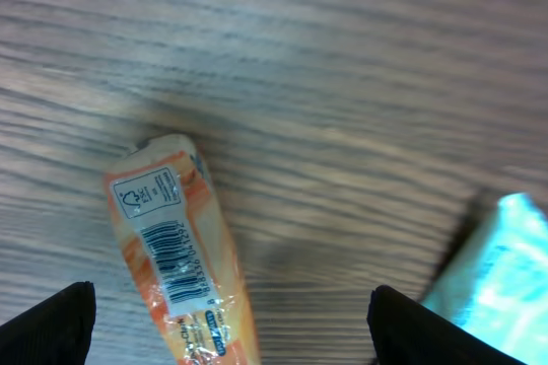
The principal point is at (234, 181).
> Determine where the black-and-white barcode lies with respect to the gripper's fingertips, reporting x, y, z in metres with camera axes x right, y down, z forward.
(-0.015, -0.002, 0.010)
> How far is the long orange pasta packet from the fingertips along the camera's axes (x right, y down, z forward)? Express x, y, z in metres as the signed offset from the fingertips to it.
(-0.020, -0.020, 0.008)
